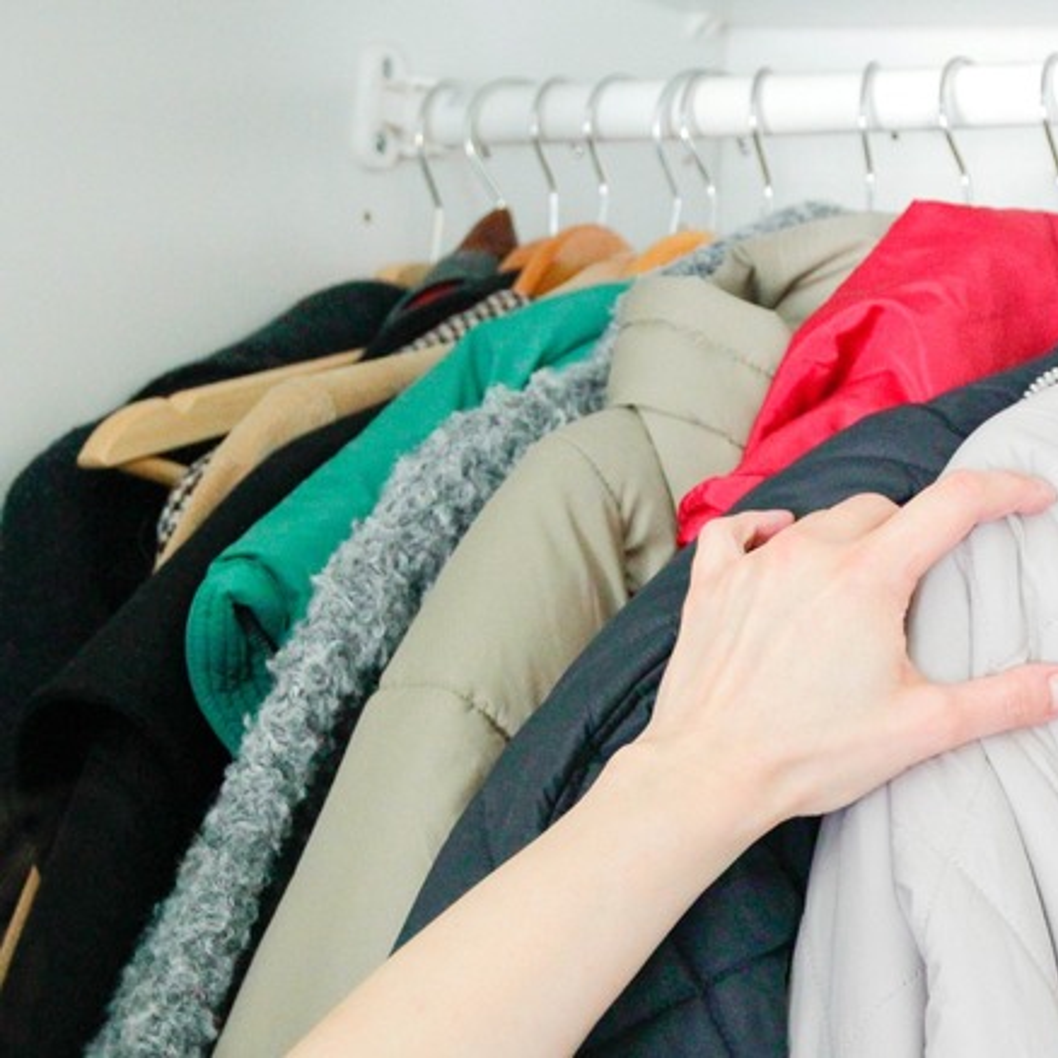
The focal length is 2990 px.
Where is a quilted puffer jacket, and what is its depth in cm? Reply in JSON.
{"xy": [614, 711], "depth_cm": 139.4}
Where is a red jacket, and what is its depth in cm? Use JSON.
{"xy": [921, 329], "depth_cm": 164.1}
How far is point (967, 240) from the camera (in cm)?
169.0
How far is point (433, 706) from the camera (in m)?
1.48
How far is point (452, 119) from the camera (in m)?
2.11
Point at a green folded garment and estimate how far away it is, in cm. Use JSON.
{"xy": [349, 496], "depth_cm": 164.9}
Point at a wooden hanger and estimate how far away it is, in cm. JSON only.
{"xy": [187, 421], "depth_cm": 178.1}
